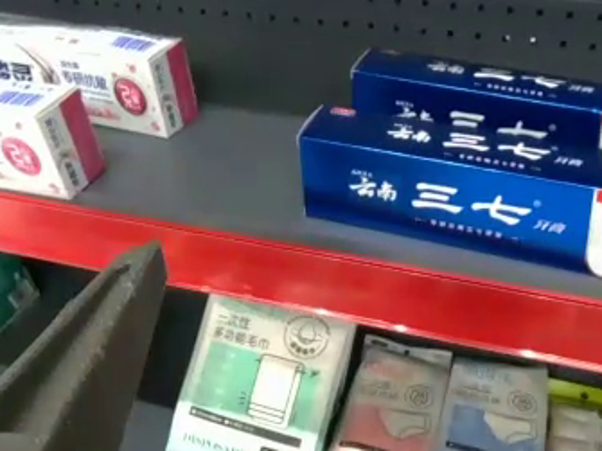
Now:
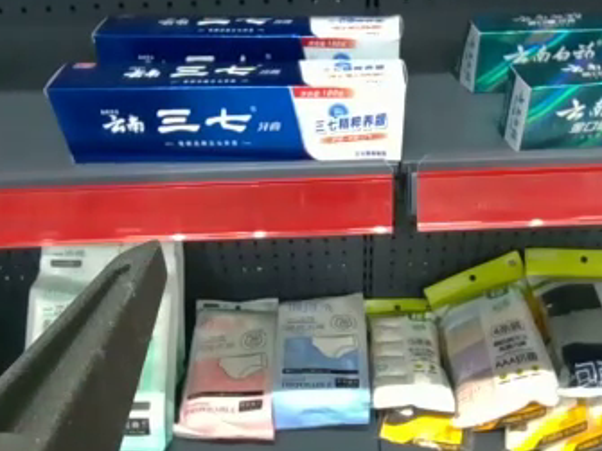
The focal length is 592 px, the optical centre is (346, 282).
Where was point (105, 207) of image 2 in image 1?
[329, 278]
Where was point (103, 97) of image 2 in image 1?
[361, 157]
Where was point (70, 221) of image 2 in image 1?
[285, 283]
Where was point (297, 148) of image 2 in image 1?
[577, 256]
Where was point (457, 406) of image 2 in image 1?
out of view
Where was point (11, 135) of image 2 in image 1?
[243, 166]
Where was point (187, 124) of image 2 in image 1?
[448, 204]
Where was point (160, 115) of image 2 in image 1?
[420, 188]
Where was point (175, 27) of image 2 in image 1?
[447, 76]
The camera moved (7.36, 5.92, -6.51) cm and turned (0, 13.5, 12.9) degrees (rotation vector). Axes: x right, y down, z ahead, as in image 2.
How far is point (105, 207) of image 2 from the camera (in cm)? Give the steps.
In image 1: (329, 278)
Lens distortion: small
Corrected for the turn = (329, 278) rotated by (0, -13.5, -12.9) degrees = (187, 298)
Parallax in y = 298 − 207 = 91 px
Pixels from centre = 298 − 282 = 16 px
Depth = (focal length × move down − pixels from centre × move ahead) ÷ parallax = (592 × 5.92 − 16 × (-6.51)) ÷ 91 = (3504.64 − (-104.16)) ÷ 91 = 3608.8 ÷ 91 = 39.7 cm
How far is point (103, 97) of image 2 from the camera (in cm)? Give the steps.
In image 1: (361, 157)
Lens distortion: small
Corrected for the turn = (361, 157) rotated by (0, -13.5, -12.9) degrees = (191, 169)
Parallax in x = 191 − 103 = 88 px
Pixels from centre = 191 − 346 = -155 px
Depth = (focal length × move right − pixels from centre × move ahead) ÷ parallax = (592 × 7.36 − (-155) × (-6.51)) ÷ 88 = (4357.12 − 1009.05) ÷ 88 = 3348.07 ÷ 88 = 38.0 cm
